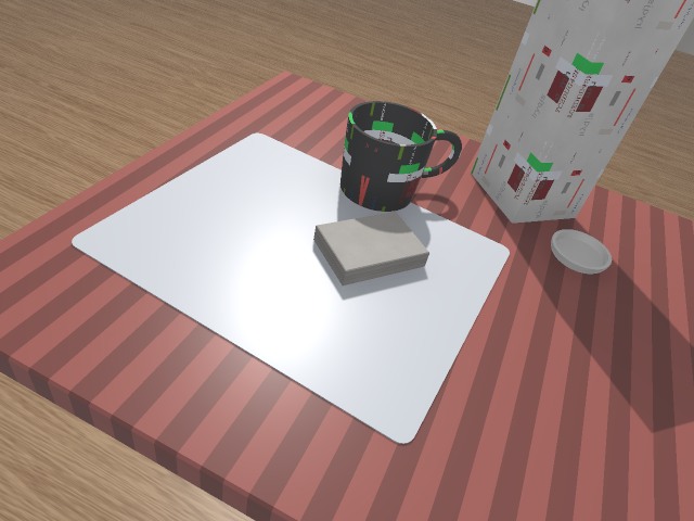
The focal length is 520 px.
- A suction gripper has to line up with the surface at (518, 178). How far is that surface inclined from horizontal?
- 90 degrees.
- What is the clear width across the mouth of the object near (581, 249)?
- 5 centimeters.
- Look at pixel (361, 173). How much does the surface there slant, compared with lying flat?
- 86 degrees.
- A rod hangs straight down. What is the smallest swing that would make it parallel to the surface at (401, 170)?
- 3 degrees.
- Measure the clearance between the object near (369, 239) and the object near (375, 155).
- 2 centimeters.
